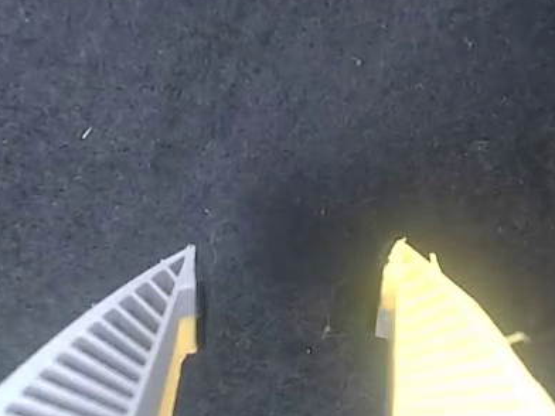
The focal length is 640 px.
The point at column 377, row 55 or the point at column 339, row 316: which one is nearer the camera? Tell me briefly. Answer: Going with the point at column 377, row 55.
Report the depth value at the point at column 310, row 51. No need to be exact. Tell me briefly. Answer: 133 mm, roughly.
How far is the point at column 310, row 51 to the point at column 422, row 166? No need to be exact. Tell me briefly. Answer: ~37 mm
is the point at column 162, row 242 further away than 70 mm from cam
(Y/N) Answer: Y
